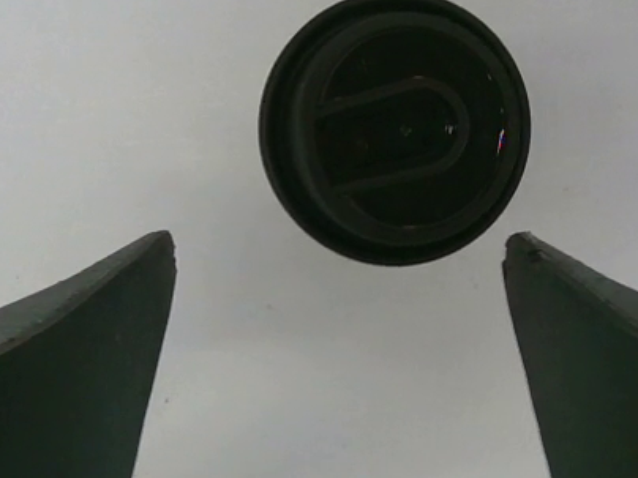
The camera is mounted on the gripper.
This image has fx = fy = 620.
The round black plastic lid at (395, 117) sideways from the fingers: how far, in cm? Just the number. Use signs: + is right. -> 1.7
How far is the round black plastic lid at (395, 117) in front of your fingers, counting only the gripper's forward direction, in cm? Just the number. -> 5.1
